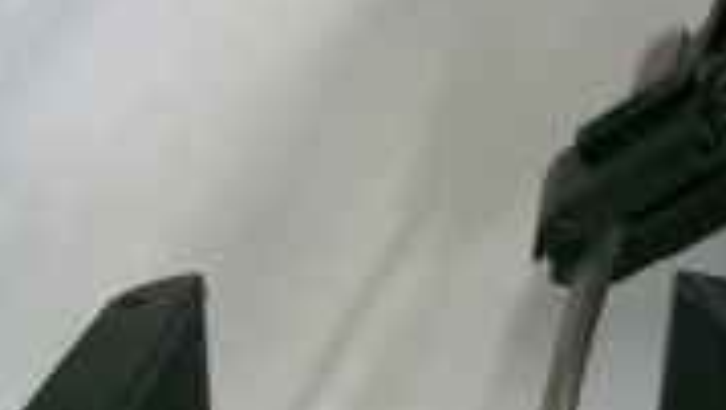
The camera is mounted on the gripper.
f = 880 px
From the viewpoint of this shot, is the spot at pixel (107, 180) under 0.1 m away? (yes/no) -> No.
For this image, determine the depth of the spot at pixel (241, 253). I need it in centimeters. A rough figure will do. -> 20 cm.
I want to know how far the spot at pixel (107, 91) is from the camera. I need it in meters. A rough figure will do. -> 0.21 m.
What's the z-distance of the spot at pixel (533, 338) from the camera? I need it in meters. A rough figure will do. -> 0.21 m.
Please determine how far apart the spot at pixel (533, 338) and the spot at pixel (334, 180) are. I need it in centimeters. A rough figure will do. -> 6 cm.
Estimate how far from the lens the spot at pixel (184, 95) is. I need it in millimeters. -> 214 mm.
